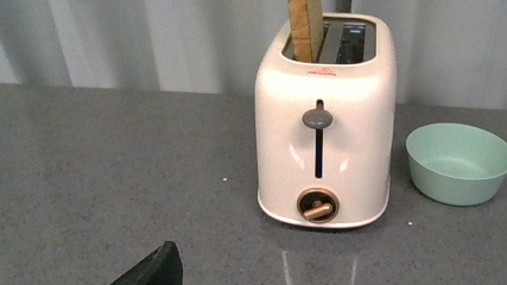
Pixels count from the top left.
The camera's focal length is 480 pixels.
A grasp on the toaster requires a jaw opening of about 12 centimetres.
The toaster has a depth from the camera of 38 centimetres.
